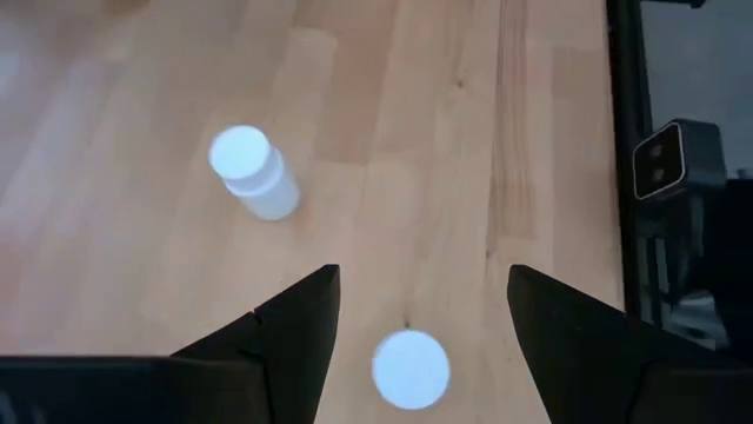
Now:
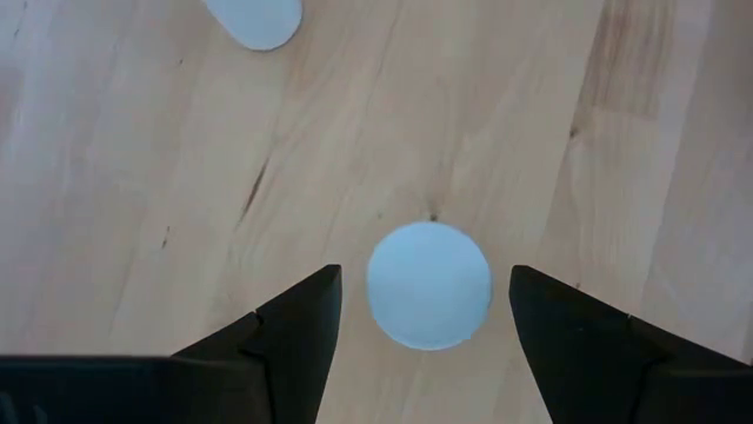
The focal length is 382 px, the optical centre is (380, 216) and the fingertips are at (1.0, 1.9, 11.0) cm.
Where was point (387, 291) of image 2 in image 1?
[391, 379]
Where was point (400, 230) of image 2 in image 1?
[391, 339]
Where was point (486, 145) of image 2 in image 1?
[433, 269]
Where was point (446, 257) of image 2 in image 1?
[421, 354]
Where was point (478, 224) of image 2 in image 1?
[437, 326]
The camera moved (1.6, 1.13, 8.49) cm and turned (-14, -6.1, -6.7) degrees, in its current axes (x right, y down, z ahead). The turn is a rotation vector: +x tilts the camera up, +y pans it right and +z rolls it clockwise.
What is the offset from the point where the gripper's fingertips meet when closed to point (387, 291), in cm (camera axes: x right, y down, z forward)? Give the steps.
In image 1: (391, 379)
Lens distortion: small
Without the rotation = (391, 379) rotated by (14, 6.1, 6.7) degrees = (417, 280)
Parallax in x = 417 - 387 = 30 px
Pixels from centre = 417 - 380 = 37 px
Depth = (focal length * move right - pixels from centre * move ahead) / parallax = (382 * 1.6 - 37 * 8.49) / 30 = (611.2 - 314.13) / 30 = 297.07 / 30 = 9.9 cm
Right of the camera = (x - centre x) * depth / focal length = (387 - 380) * 9.9 / 382 = 0.2 cm
Down from the camera = (y - centre y) * depth / focal length = (291 - 216) * 9.9 / 382 = 1.9 cm
Offset = (right, down, depth) - fingertips = (0.2, 1.9, 9.9) - (1.0, 1.9, 11.0) = (-0.8, 0.0, -1.1) cm
Is that point where the fingertips would close? yes
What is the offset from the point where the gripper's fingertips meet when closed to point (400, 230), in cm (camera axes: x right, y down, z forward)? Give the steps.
In image 1: (391, 339)
Lens distortion: small
Without the rotation = (391, 339) rotated by (14, 6.1, 6.7) degrees = (422, 245)
Parallax in x = 422 - 400 = 22 px
Pixels from centre = 422 - 380 = 42 px
Depth = (focal length * move right - pixels from centre * move ahead) / parallax = (382 * 1.6 - 42 * 8.49) / 22 = (611.2 - 356.58) / 22 = 254.62 / 22 = 11.6 cm
Right of the camera = (x - centre x) * depth / focal length = (400 - 380) * 11.6 / 382 = 0.6 cm
Down from the camera = (y - centre y) * depth / focal length = (230 - 216) * 11.6 / 382 = 0.4 cm
Offset = (right, down, depth) - fingertips = (0.6, 0.4, 11.6) - (1.0, 1.9, 11.0) = (-0.4, -1.5, 0.6) cm
Is that point where the fingertips would close? maybe
